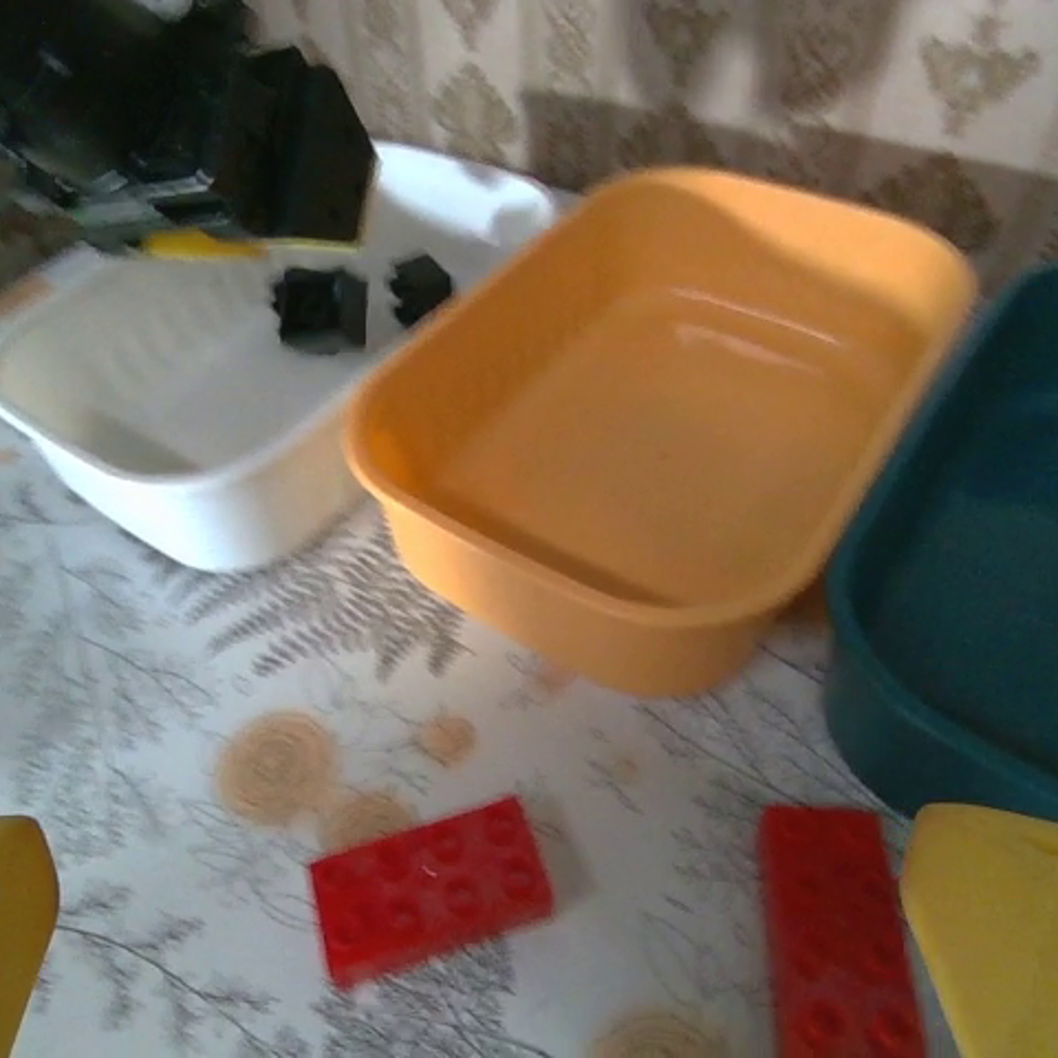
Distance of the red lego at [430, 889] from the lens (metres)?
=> It's roughly 0.234 m from the lens.
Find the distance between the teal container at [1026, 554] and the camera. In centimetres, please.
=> Around 31.3 cm.
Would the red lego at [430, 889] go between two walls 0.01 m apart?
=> no
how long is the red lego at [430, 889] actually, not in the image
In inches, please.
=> Estimated 2.5 in.
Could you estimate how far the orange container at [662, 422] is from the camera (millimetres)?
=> About 374 mm from the camera.
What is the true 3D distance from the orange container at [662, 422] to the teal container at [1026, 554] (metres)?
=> That's roughly 0.146 m.
